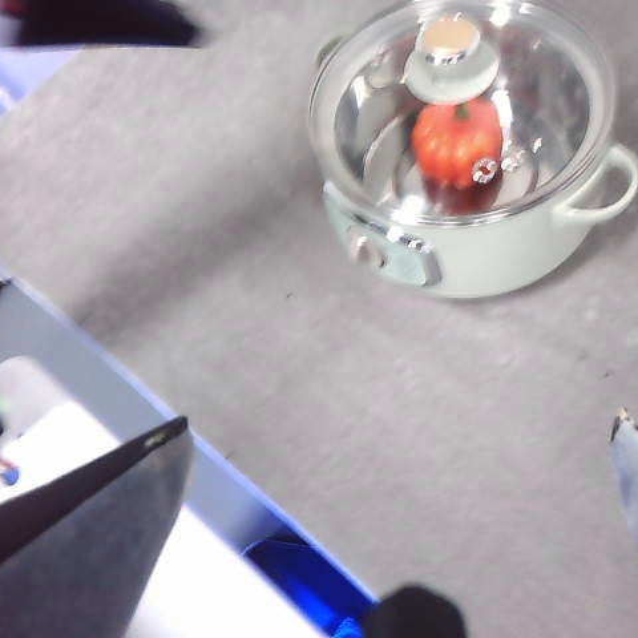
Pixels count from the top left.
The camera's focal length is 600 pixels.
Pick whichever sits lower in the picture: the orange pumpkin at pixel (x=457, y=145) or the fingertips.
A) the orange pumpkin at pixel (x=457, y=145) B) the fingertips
B
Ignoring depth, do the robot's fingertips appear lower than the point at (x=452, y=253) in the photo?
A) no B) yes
B
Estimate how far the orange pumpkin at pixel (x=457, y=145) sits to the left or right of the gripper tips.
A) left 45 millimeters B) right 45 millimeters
B
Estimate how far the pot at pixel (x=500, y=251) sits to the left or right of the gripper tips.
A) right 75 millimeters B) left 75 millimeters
A
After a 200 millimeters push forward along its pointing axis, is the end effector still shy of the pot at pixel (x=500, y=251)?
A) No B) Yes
B
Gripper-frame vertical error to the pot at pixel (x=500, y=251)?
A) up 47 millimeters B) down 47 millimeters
B
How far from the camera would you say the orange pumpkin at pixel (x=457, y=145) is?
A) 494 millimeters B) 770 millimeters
A
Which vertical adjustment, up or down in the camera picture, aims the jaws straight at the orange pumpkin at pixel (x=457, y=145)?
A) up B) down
A
